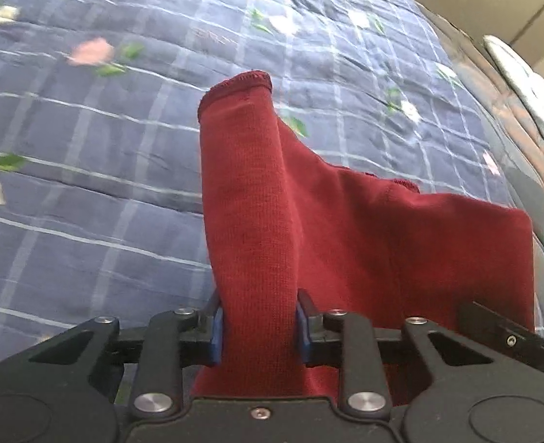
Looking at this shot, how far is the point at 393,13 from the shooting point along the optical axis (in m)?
0.696

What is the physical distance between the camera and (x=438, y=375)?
68 mm

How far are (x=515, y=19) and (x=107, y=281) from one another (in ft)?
6.923

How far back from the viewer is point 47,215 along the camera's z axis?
248 millimetres

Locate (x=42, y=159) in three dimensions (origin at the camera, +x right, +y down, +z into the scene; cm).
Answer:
(-19.6, -5.2, 26.5)

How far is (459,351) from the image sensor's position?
3.33 inches

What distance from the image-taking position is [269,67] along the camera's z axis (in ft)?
1.461

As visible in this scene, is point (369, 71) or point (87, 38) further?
point (369, 71)

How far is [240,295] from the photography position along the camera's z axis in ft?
0.421

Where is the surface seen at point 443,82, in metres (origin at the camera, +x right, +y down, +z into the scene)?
(0.329, -0.263, 0.607)

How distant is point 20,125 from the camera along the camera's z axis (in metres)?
0.268

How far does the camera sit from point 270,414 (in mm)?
60

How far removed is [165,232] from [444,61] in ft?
2.239

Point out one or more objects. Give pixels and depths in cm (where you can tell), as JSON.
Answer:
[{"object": "dark red knitted garment", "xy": [305, 225]}, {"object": "blue checked floral quilted bed", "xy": [38, 166], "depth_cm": 26.1}]

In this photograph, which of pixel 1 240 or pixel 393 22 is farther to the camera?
pixel 393 22

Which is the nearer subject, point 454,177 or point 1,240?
point 1,240

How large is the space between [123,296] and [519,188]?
0.761 metres

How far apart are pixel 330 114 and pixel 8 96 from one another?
0.364 meters
